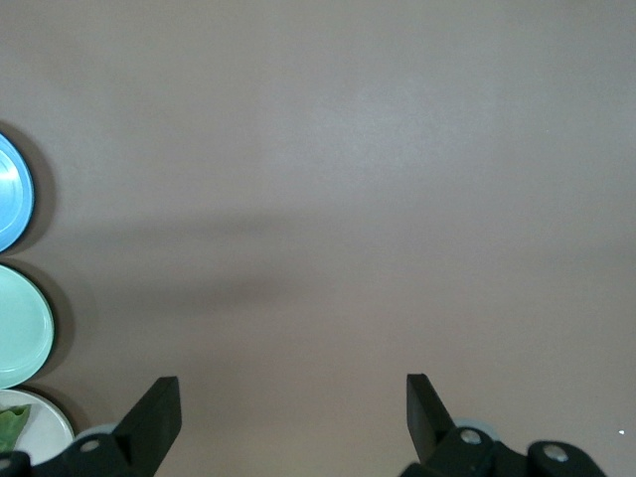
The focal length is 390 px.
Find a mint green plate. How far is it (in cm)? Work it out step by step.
Position in the image: (25, 312)
Opposite edges: (26, 278), (26, 380)
Size in pixels = 380 - 278 = 102 px
Physical size ≈ 15.1 cm
Depth = focal length · physical size / size in pixels = 390 · 15.1 / 102 = 57.7 cm
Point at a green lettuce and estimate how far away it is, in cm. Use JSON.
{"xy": [18, 414], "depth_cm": 58.2}
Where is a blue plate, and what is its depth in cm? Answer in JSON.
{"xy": [16, 184], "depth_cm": 52.8}
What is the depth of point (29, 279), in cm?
56.2
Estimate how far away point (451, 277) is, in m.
0.576
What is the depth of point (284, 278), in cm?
57.0
